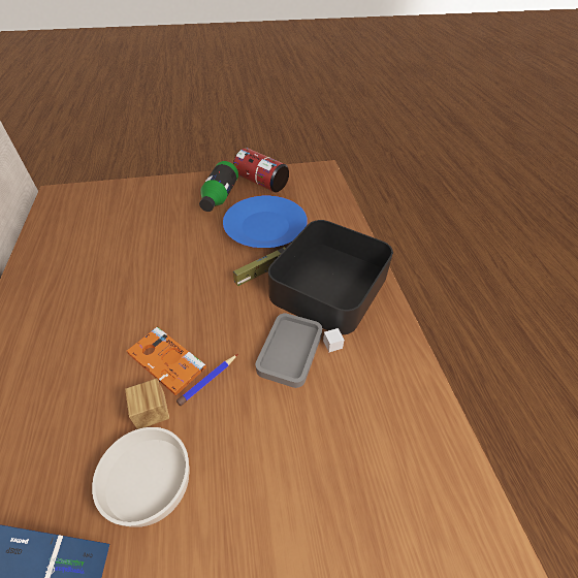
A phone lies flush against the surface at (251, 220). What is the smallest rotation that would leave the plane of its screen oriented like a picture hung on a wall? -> 88°
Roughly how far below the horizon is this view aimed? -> 48°
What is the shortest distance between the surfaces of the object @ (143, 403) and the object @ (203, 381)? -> 0.014m
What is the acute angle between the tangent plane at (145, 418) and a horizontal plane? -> 90°
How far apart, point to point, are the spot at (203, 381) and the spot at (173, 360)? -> 0.066m
